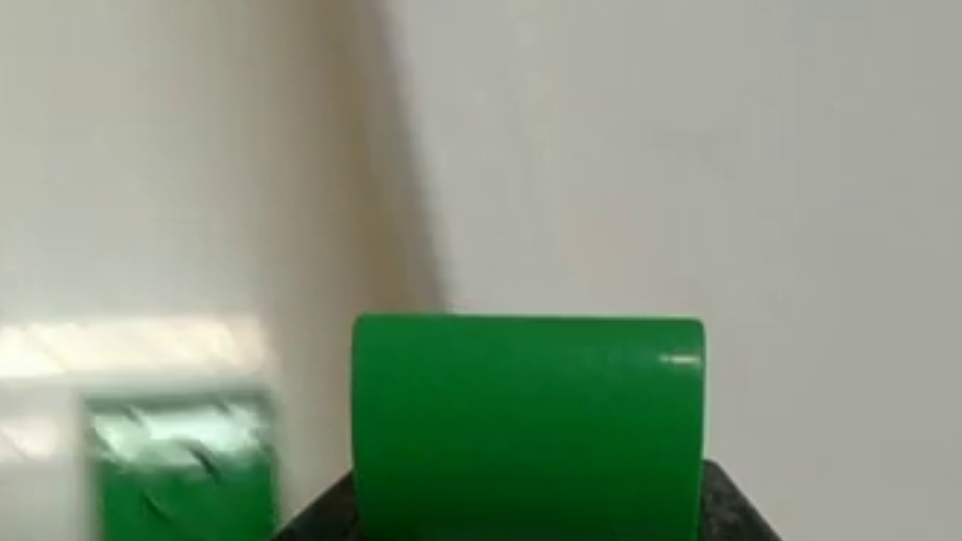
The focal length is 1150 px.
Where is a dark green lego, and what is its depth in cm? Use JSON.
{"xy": [527, 461], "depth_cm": 10.4}
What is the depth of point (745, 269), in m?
0.18
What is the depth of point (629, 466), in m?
0.10
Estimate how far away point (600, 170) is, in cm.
16.9
